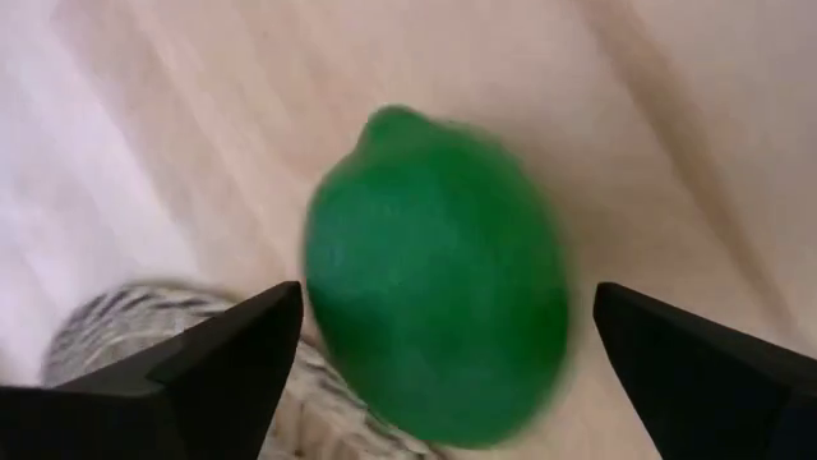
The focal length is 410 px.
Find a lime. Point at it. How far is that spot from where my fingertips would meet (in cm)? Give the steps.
Where the fingertips would meet: pixel (450, 306), depth ≈ 11.0 cm
Lime: pixel (434, 274), depth ≈ 8.7 cm
Forward = object depth - fingertip depth = 8.7 - 11.0 = -2.3 cm
Right of the fingertips ≈ -0.5 cm
Down from the fingertips ≈ -1.1 cm
Total distance = sqrt(forward^2 + right^2 + down^2) = sqrt((-2.3)^2 + (-0.5)^2 + (-1.1)^2) = 2.6 cm
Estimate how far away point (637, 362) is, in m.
0.089
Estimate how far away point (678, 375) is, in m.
0.078
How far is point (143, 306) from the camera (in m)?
0.217
